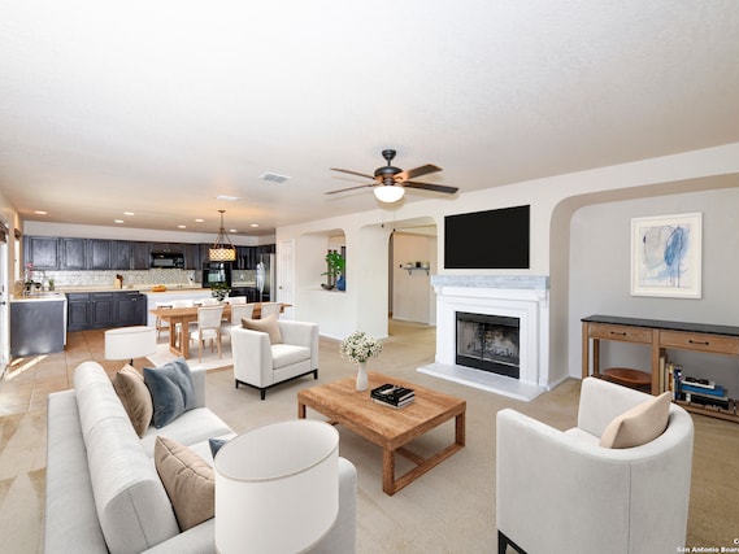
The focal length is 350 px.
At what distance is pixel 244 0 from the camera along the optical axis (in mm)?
1434

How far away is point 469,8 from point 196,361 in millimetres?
5489

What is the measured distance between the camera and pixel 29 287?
692 centimetres

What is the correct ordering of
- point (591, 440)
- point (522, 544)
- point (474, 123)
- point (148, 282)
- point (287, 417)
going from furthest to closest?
point (148, 282)
point (287, 417)
point (474, 123)
point (591, 440)
point (522, 544)

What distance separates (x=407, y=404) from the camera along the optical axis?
2.71 metres

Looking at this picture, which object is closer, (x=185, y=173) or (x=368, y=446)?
(x=368, y=446)

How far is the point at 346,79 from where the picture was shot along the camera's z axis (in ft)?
6.65

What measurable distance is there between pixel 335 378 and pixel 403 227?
11.5 ft

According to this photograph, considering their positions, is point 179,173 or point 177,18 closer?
point 177,18

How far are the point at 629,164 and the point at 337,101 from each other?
3.09 metres

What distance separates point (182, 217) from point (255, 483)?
294 inches

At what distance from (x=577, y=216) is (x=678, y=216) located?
998mm

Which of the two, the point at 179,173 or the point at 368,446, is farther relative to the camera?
the point at 179,173

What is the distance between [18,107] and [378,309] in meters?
5.62

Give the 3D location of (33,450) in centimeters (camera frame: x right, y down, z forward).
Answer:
(-260, 135, 277)

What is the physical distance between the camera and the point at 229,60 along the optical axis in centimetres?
184

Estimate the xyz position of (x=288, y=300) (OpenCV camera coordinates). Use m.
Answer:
(-1.89, 0.55, 8.35)

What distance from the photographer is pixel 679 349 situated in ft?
11.9

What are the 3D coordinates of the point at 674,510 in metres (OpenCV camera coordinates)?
(1.25, 0.96, 1.44)

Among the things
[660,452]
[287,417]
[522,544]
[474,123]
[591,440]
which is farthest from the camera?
[287,417]

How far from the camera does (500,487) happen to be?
5.79 ft

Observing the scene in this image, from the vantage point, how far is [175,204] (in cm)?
571

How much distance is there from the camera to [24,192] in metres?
4.92
